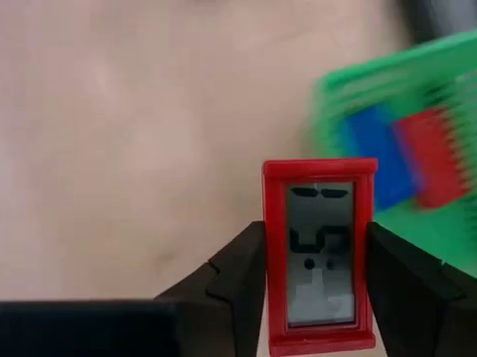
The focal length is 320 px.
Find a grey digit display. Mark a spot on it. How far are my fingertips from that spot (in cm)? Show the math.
Where the fingertips would meet: pixel (313, 234), depth ≈ 10.9 cm
Grey digit display: pixel (321, 302), depth ≈ 10.0 cm
Forward = object depth - fingertip depth = 10.0 - 10.9 = -0.9 cm
Right of the fingertips ≈ 0.2 cm
Down from the fingertips ≈ 2.0 cm
Distance = sqrt(forward^2 + right^2 + down^2) = sqrt((-0.9)^2 + 0.2^2 + 2.0^2) = 2.2 cm
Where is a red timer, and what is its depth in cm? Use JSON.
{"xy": [318, 189], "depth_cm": 10.0}
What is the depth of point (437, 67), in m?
0.183
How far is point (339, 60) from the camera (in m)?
0.214
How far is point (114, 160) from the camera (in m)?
0.178
